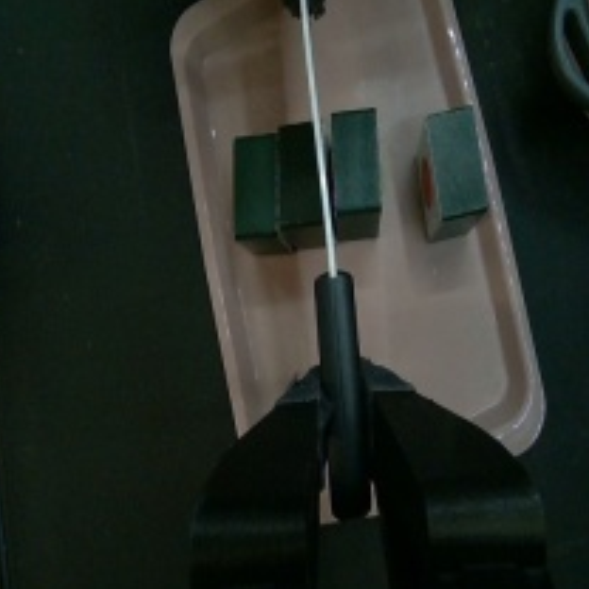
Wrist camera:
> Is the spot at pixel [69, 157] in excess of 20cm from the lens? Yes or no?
Yes.
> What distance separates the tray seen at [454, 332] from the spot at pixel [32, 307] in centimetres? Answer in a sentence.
The direct distance between the tray seen at [454, 332] and the spot at pixel [32, 307] works out to 21.4cm.
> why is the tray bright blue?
it isn't blue, the tray is a pale pinkish beige.
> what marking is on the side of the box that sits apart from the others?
there's a reddish-orange patch on its pale side.
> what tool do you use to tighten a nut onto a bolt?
a wrench
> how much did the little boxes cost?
i can't tell what they cost from a photo.
